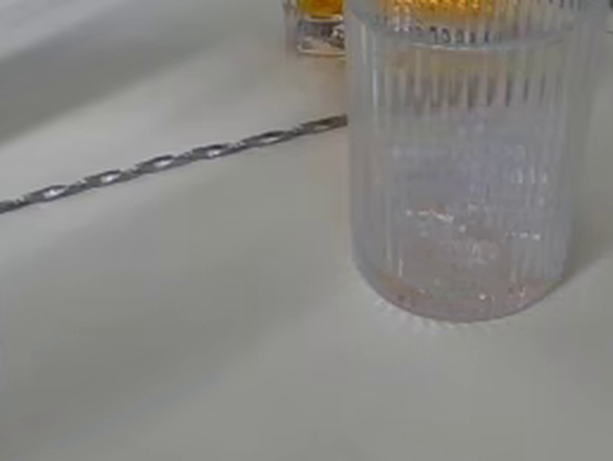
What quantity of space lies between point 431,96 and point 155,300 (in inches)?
4.31

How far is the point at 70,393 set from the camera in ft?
0.856

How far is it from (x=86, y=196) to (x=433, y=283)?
0.435 feet

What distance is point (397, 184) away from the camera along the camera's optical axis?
261 mm

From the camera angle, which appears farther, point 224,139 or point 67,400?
point 224,139

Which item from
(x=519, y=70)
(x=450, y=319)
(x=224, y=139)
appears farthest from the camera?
(x=224, y=139)

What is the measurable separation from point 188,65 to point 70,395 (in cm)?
18.3

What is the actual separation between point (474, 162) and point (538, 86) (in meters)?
0.025

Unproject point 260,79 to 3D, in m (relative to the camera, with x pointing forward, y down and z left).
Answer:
(0.388, -0.062, 0.020)

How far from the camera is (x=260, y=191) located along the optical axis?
33.1 cm

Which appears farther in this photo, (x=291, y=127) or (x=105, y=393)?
(x=291, y=127)

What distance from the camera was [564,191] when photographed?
0.263 meters

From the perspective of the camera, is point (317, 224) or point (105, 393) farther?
point (317, 224)

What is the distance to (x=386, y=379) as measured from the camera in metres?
0.264

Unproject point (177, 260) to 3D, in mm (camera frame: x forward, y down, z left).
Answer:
(305, 10, 43)

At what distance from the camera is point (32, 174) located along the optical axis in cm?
34.4

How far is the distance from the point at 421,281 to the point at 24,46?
0.777 feet

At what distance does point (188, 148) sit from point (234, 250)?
6.2cm

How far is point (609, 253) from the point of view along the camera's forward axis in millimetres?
302

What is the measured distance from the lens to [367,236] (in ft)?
0.933

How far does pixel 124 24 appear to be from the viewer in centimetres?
43.0

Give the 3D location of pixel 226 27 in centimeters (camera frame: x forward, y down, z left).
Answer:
(42.2, -9.1, 3.7)

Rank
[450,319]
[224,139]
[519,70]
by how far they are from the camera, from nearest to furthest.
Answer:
[519,70] → [450,319] → [224,139]
